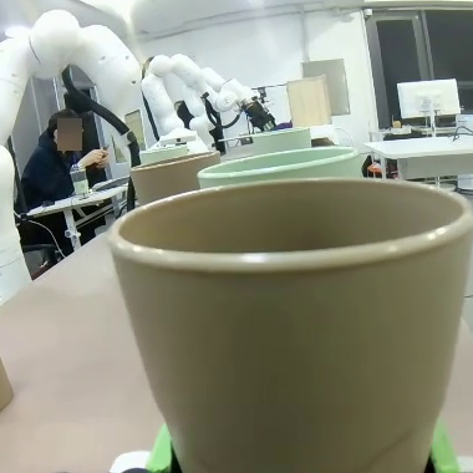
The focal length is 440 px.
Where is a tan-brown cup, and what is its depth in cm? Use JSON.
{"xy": [294, 305], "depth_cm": 5.9}
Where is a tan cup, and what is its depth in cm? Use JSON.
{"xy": [172, 177], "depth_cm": 37.3}
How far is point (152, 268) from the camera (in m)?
0.06
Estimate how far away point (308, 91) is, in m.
2.11
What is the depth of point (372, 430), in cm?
7.1
